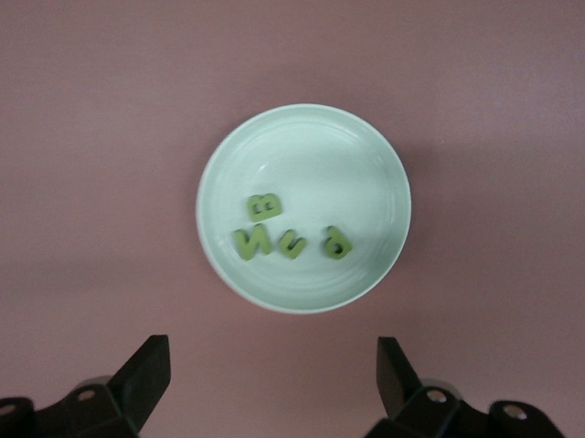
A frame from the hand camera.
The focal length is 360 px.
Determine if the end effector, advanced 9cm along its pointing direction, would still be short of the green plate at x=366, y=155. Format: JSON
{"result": true}
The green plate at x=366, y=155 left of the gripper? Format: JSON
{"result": false}
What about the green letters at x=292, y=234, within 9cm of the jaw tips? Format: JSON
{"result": false}
